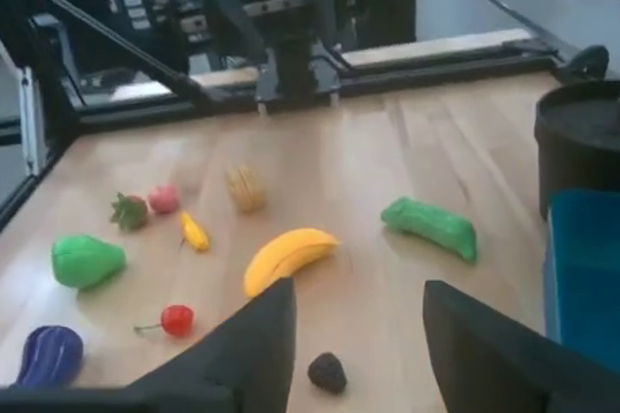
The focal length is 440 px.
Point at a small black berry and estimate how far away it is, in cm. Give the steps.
Location: (327, 375)
Edge pixels: (314, 360), (344, 389)
Apparent size = sqrt((344 - 314)^2 + (389 - 360)^2) = 42 px
Physical size ≈ 2.8 cm
Distance = focal length * physical size / apparent size = 440 * 2.8 / 42 = 29.3 cm
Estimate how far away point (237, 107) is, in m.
0.66
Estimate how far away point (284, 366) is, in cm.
8.5
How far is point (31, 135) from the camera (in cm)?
60.8
